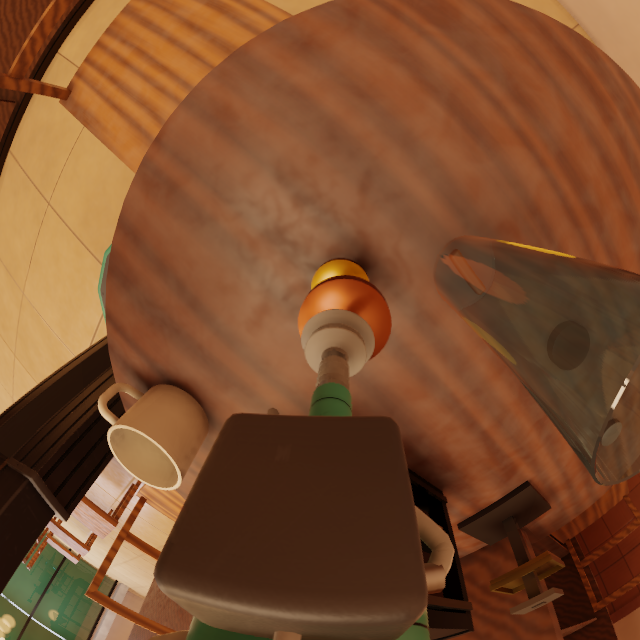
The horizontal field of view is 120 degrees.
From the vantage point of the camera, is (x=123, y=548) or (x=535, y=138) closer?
(x=535, y=138)

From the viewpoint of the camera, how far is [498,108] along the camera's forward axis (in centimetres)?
20.3

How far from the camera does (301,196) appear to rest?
0.252 metres

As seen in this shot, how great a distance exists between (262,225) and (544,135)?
0.296m

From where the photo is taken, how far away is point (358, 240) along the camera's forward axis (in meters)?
0.261

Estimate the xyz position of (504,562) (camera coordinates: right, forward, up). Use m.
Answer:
(0.357, 0.381, -0.470)

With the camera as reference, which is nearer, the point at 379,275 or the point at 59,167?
the point at 379,275

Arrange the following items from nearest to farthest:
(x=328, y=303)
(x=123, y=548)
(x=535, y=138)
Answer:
(x=328, y=303) → (x=535, y=138) → (x=123, y=548)

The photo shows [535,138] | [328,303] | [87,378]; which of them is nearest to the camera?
[328,303]

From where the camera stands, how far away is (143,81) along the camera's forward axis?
0.418m

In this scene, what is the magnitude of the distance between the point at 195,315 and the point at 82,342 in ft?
4.827

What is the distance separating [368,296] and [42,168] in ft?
5.801

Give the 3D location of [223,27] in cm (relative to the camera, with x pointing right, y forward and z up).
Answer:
(-18.7, 37.5, 56.5)

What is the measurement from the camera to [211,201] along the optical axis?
260mm

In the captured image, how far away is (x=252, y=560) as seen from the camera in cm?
2.6

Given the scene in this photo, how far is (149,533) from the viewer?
1.969 m

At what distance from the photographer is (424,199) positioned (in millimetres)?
242

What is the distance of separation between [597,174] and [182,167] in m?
0.437

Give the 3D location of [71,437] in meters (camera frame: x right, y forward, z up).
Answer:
(-0.418, 0.367, -0.198)

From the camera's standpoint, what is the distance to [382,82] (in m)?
0.209

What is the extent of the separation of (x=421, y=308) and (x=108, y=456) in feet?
1.976

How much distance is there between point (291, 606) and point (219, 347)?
309mm

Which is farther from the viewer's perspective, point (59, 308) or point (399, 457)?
point (59, 308)
